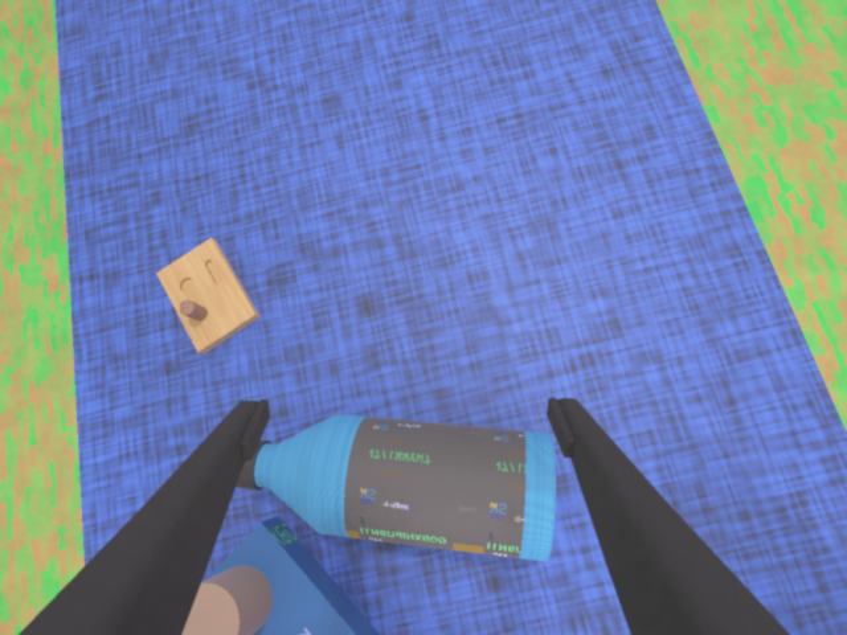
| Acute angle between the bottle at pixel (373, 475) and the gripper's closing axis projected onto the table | 6° |
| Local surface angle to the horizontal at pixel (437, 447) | 37° |
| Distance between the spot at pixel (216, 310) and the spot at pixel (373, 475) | 18 centimeters |
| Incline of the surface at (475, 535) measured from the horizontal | 40° |
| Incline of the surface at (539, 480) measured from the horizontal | 15° |
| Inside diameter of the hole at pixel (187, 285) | 1 centimeter |
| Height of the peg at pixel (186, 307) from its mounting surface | 2 centimeters |
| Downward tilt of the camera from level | 75° |
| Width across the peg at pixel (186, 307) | 1 centimeter |
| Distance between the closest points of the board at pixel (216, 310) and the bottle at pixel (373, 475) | 8 centimeters |
